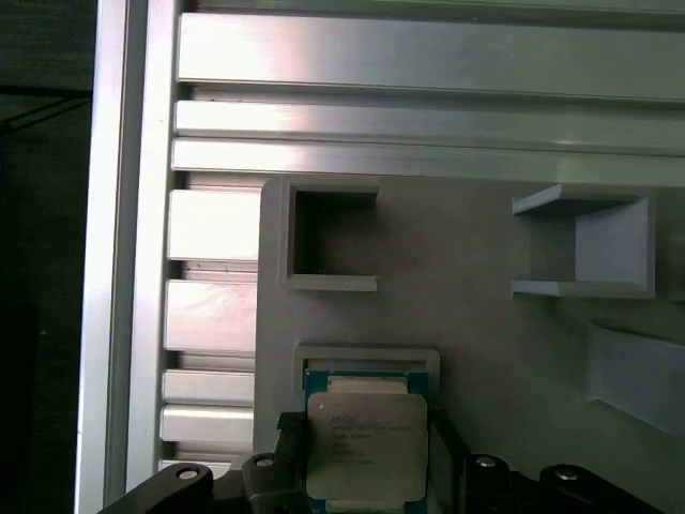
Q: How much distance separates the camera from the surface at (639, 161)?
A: 7.4 inches
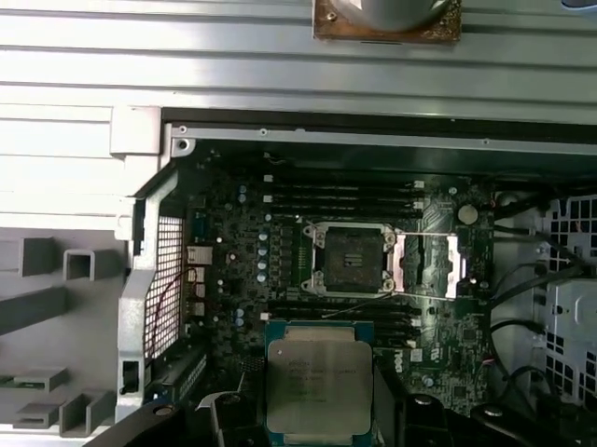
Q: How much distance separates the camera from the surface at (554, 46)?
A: 15.8 inches
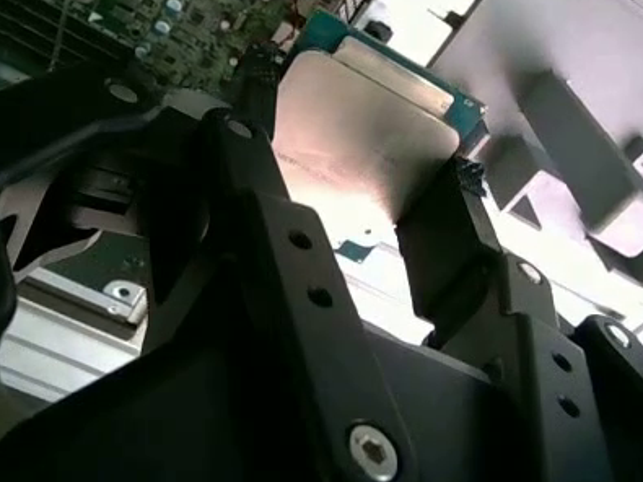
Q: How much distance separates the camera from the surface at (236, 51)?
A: 14.2 inches
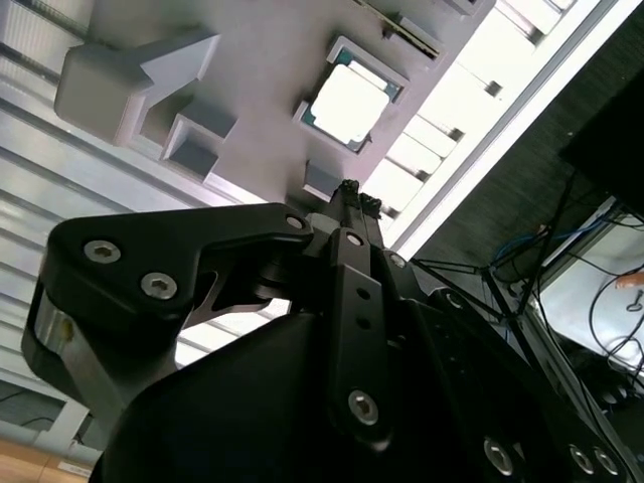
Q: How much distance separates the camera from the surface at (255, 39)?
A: 10.3 inches
